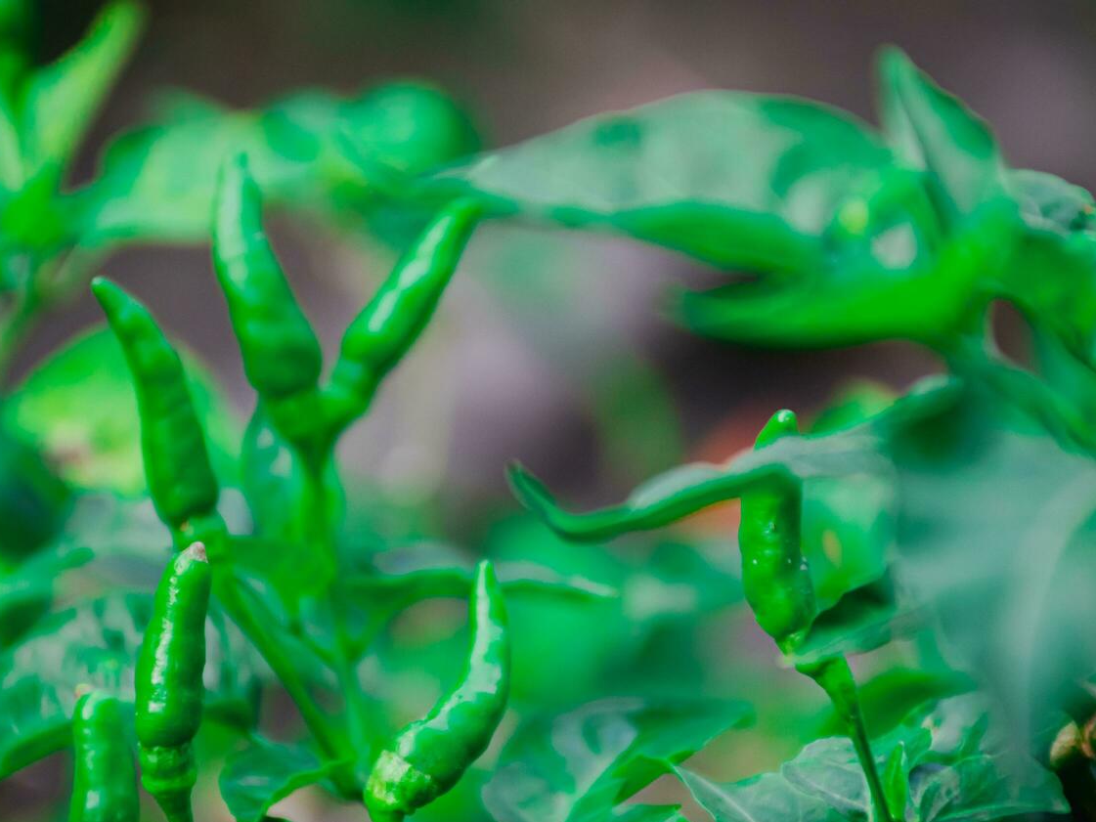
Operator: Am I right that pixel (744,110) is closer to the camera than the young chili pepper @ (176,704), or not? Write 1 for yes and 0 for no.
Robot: 0
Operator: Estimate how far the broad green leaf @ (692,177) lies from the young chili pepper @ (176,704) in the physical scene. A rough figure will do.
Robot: They're about 11 centimetres apart.
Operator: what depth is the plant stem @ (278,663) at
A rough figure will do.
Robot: It's about 27 centimetres away.
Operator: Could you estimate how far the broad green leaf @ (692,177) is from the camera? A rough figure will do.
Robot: About 29 centimetres.
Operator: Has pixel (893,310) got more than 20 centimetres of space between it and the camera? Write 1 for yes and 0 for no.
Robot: 1
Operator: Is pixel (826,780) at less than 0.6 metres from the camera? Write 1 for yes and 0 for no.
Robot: 1
